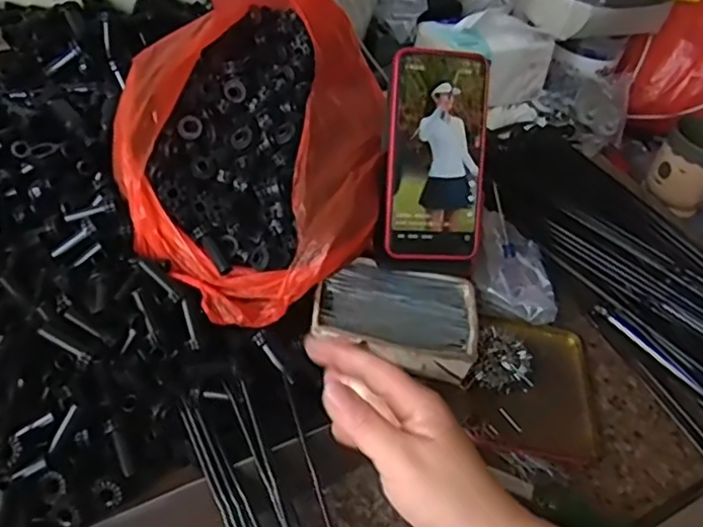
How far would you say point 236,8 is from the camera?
1.651 ft

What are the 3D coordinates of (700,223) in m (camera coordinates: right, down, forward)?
(0.449, -0.053, 0.792)

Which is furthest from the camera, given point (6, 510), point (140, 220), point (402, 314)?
point (402, 314)

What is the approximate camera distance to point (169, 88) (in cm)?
45.9

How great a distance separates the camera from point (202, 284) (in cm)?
44.5

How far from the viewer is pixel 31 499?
0.35m

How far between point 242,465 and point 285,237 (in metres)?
0.16

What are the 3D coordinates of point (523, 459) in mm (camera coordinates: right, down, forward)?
(125, 142, 460)

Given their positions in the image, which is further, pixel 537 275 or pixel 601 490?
pixel 537 275

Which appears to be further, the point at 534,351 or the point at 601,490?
the point at 534,351

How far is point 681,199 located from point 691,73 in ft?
0.63

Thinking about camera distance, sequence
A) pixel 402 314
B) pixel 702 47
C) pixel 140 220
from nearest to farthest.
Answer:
pixel 140 220 < pixel 402 314 < pixel 702 47

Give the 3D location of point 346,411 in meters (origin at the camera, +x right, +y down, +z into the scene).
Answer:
(-0.002, 0.076, 0.326)

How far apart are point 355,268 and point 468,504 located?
0.814 feet

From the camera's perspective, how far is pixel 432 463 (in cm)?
30.8

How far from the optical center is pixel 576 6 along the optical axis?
0.72 metres

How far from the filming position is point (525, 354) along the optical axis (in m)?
0.51

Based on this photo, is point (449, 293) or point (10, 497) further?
point (449, 293)

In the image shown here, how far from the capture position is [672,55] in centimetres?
82.3

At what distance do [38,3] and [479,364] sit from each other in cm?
57.2

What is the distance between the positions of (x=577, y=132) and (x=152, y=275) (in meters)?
0.57

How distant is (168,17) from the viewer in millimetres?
669

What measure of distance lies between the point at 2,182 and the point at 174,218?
0.14m
